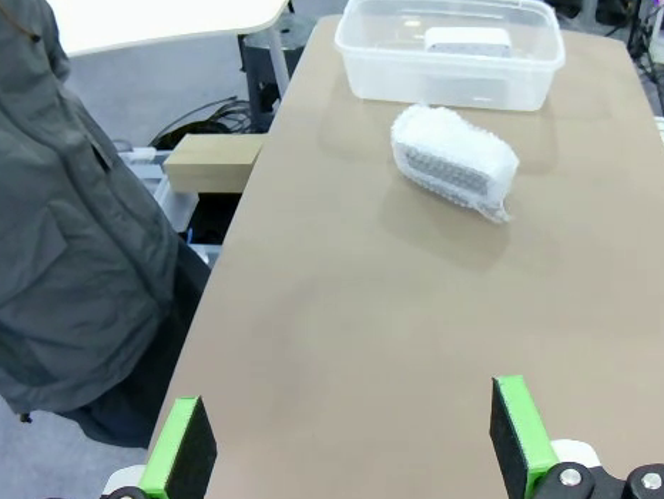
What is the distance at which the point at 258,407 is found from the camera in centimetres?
49.5

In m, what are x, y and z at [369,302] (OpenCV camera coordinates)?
(0.041, 0.057, 0.555)

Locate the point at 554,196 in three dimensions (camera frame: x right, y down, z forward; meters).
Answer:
(0.284, -0.069, 0.619)

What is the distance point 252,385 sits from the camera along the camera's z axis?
1.676 ft

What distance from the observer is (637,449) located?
1.368 feet

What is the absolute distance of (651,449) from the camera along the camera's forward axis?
0.41 meters

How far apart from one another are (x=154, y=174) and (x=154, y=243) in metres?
1.36

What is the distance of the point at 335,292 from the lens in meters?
0.57

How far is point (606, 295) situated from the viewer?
0.52 metres

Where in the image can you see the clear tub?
[446, 62]

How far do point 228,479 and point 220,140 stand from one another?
150.6 cm

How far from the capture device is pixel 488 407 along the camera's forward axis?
0.47m

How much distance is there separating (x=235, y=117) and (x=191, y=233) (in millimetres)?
718

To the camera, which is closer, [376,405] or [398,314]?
[376,405]

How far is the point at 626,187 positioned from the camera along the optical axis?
24.28 inches

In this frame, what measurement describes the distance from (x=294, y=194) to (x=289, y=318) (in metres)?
0.18

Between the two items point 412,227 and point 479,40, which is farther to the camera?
point 479,40
